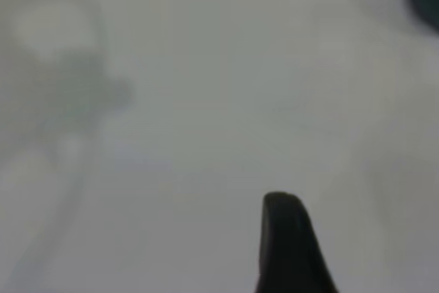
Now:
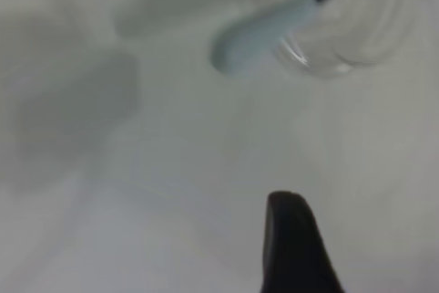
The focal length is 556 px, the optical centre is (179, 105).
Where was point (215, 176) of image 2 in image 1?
[29, 29]
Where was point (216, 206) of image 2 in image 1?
[30, 50]
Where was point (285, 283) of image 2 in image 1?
on the gripper
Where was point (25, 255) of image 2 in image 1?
out of view
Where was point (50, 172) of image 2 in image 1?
out of view
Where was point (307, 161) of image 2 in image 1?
[113, 41]
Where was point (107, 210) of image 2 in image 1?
out of view
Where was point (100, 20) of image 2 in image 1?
out of view
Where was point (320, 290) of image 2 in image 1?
on the gripper
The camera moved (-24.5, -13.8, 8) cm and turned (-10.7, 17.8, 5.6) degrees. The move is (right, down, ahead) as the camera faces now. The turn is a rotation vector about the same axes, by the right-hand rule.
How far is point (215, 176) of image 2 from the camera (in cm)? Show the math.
Same point in image 1: (29, 29)
Lens distortion: small
With the camera's turn undone = (29, 29) rotated by (10.7, -17.8, -5.6) degrees = (-208, -75)
Disparity in x = -208 - 215 = -423 px
Pixels from centre = -208 - 179 = -387 px
Depth = (focal length * move right - pixels from centre * move ahead) / disparity = (556 * (-24.5) - (-387) * 8) / (-423) = (-13622 - (-3096)) / (-423) = -10526 / (-423) = 24.9 cm
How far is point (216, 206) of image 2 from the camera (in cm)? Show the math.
Same point in image 1: (30, 50)
Lens distortion: small
With the camera's turn undone = (30, 50) rotated by (10.7, -17.8, -5.6) degrees = (-202, -48)
Disparity in x = -202 - 216 = -418 px
Pixels from centre = -202 - 179 = -381 px
Depth = (focal length * move right - pixels from centre * move ahead) / disparity = (556 * (-24.5) - (-381) * 8) / (-418) = (-13622 - (-3048)) / (-418) = -10574 / (-418) = 25.3 cm
